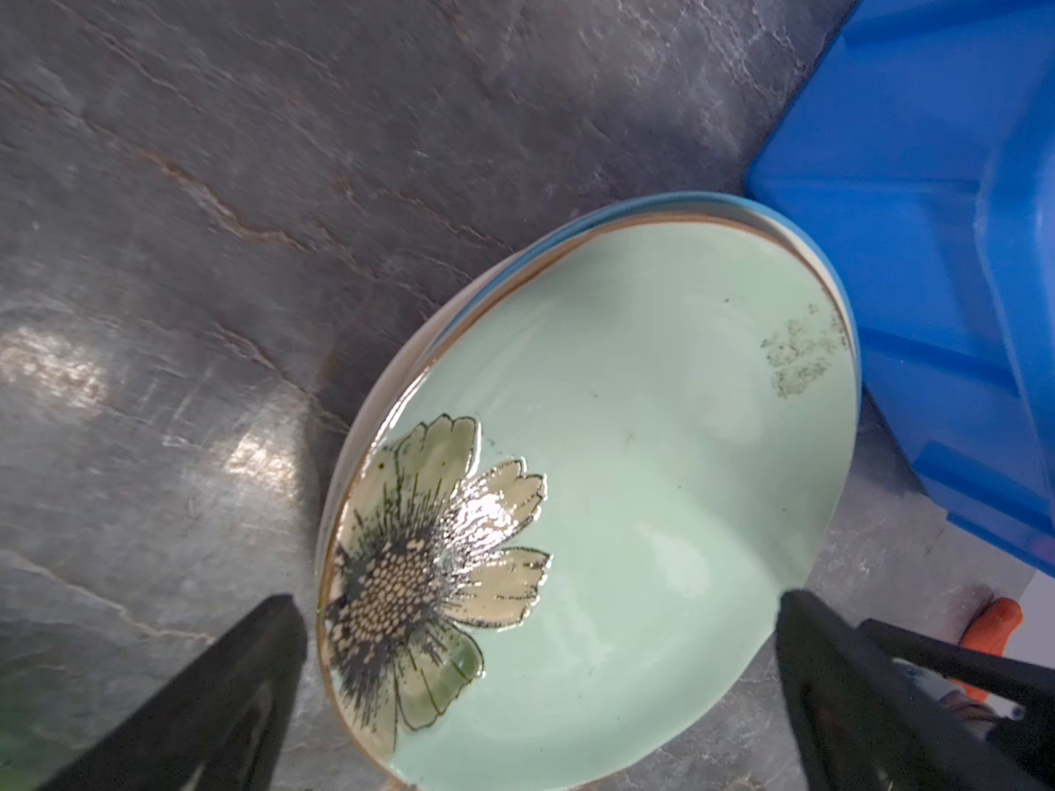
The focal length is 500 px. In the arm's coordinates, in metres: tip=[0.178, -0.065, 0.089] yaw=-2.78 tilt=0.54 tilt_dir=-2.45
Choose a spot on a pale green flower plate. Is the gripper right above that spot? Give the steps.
Pale green flower plate: pixel (600, 445)
Where the gripper would land: (431, 488)
Offset right in the image ≈ 0.057 m
Offset up in the image ≈ -0.004 m
Image right, in the arm's axes = (cos(yaw), sin(yaw)) = (cos(-2.78), sin(-2.78)) = (-0.935, -0.354)
Image up, in the arm's axes = (-sin(yaw), cos(yaw)) = (0.354, -0.935)
Move = offset right × image right + offset up × image up = 0.057 × (-0.935, -0.354) + (-0.004) × (0.354, -0.935) = (-0.055, -0.016) m
Target = tip + move = (0.178, -0.065) + (-0.055, -0.016) = (0.123, -0.081) m
Distance to move = √((-0.055)² + (-0.016)²) = 0.057 m
Lined up (within 0.02 m)? 0.057 ≥ 0.02, so no
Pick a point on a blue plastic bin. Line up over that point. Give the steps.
Blue plastic bin: pixel (993, 156)
Where the gripper would land: (431, 488)
Offset right in the image ≈ 0.124 m
Offset up in the image ≈ 0.080 m
Image right, in the arm's axes = (cos(yaw), sin(yaw)) = (cos(-2.78), sin(-2.78)) = (-0.935, -0.354)
Image up, in the arm's axes = (-sin(yaw), cos(yaw)) = (0.354, -0.935)
Move = offset right × image right + offset up × image up = 0.124 × (-0.935, -0.354) + 0.080 × (0.354, -0.935) = (-0.088, -0.119) m
Target = tip + move = (0.178, -0.065) + (-0.088, -0.119) = (0.090, -0.184) m
Distance to move = √((-0.088)² + (-0.119)²) = 0.148 m
Lined up already (within 0.02 m)? 0.148 ≥ 0.02, so no
